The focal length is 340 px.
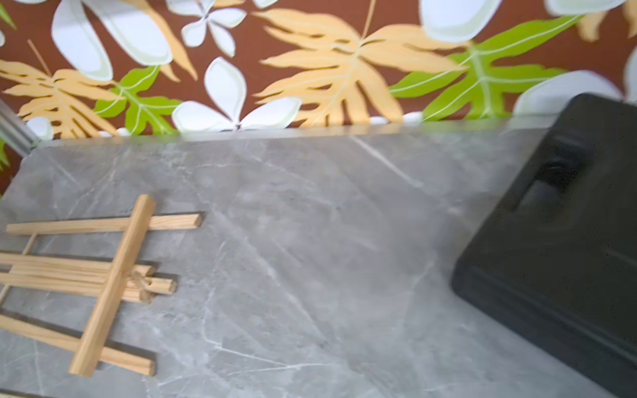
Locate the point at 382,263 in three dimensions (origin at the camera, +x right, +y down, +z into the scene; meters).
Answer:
(0.068, 0.069, 0.389)

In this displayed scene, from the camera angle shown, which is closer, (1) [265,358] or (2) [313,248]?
(1) [265,358]

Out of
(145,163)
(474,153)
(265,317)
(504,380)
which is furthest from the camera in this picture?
(145,163)

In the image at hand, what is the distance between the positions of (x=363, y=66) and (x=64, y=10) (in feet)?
1.347

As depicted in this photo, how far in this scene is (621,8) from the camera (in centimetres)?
40.6

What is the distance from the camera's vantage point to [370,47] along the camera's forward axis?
452mm

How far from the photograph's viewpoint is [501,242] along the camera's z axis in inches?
12.56

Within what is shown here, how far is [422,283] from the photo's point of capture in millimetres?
371

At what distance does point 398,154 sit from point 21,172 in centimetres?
66.8

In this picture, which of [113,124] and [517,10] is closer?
[517,10]

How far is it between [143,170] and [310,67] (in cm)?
30.0

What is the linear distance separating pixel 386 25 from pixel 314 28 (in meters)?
0.082

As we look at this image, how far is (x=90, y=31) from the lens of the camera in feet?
1.502

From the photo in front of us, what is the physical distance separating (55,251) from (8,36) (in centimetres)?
31.6

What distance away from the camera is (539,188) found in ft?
1.332

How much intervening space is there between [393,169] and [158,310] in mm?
340

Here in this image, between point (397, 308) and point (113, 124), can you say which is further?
point (113, 124)

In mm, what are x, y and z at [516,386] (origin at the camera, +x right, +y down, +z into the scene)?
(167, 152, 312)

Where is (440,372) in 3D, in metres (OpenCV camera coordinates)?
(0.109, 0.150, 0.322)

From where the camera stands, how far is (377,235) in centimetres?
41.0

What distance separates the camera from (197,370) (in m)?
0.338

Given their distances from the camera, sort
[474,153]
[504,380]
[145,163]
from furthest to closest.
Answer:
[145,163]
[474,153]
[504,380]

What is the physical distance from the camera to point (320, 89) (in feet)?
1.648
